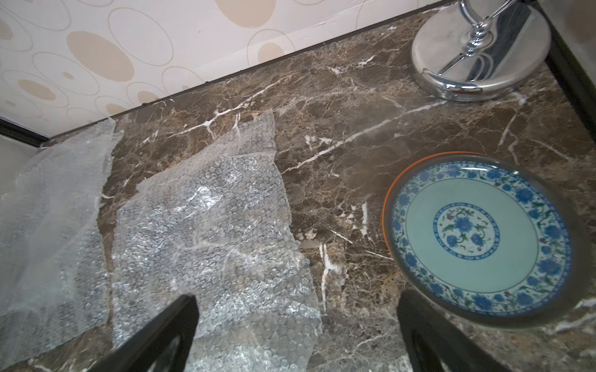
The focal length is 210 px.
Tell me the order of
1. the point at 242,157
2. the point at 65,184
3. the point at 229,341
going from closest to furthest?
the point at 229,341, the point at 242,157, the point at 65,184

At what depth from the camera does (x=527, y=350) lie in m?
0.18

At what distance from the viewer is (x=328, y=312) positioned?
238 mm

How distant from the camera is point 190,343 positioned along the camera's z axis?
3.55 inches

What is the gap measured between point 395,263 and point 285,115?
0.26 m

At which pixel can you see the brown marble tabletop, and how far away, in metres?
(338, 161), 0.295 metres

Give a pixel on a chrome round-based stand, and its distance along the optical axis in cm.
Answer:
[477,54], 26.2 cm

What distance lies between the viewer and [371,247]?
0.807 ft

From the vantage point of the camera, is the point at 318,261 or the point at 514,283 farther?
the point at 318,261

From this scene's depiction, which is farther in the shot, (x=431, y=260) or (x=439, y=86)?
(x=439, y=86)

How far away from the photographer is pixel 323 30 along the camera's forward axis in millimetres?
395

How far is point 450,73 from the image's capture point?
26.5 cm

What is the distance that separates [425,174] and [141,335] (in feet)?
0.86

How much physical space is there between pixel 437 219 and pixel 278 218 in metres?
0.19

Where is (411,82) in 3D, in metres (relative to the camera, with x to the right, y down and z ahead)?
(0.164, -0.136, 0.299)

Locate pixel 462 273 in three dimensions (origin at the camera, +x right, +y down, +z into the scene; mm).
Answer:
(156, 78, 196)

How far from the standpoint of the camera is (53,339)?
0.35m

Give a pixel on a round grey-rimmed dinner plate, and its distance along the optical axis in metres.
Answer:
(477, 238), 0.203 metres

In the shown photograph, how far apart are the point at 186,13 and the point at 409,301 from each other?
496 millimetres

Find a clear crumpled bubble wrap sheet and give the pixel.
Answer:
(209,225)

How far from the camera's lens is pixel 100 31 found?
389 millimetres
